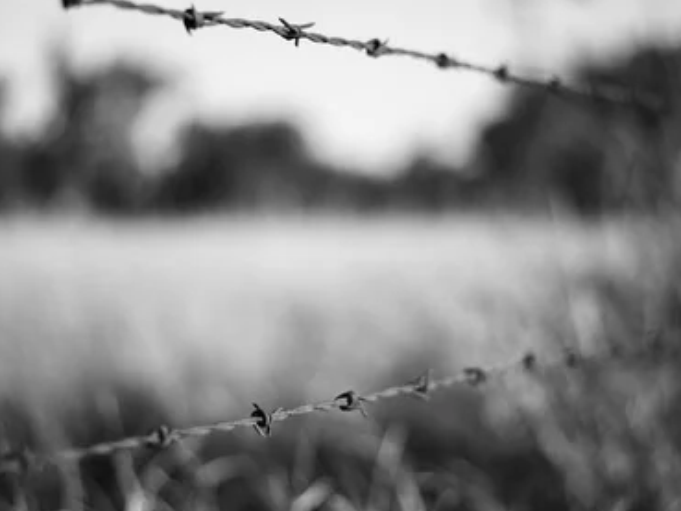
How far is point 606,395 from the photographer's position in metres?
2.57

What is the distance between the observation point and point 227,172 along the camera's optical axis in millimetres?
33077

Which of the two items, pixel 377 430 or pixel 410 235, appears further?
pixel 410 235

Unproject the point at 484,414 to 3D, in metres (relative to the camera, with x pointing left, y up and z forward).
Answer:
(-0.67, -0.74, 3.42)

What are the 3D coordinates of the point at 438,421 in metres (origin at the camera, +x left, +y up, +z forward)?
(-0.48, -0.81, 3.57)

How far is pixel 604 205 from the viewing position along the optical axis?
3.22 meters

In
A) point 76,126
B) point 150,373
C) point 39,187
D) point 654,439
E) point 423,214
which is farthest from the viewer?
point 423,214

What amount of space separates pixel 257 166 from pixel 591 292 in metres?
33.9

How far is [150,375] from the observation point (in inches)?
165

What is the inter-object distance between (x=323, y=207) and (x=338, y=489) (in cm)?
1497

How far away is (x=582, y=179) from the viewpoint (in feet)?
32.2

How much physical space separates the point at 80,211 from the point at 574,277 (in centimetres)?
382

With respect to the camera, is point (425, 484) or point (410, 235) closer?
point (425, 484)

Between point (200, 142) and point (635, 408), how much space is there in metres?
31.9

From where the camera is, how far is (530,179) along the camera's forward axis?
14.0ft

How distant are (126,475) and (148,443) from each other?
5.11ft

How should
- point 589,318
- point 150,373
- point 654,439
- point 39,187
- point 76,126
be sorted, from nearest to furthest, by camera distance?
point 654,439 → point 589,318 → point 150,373 → point 39,187 → point 76,126

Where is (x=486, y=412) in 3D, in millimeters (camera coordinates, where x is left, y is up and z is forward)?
(-671, -719, 3364)

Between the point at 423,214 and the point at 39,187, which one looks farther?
the point at 423,214

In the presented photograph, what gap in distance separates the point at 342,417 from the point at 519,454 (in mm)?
914

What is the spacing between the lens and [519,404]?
2703mm

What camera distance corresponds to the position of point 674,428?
2.43 metres

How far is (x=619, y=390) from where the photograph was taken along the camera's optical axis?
2.60m
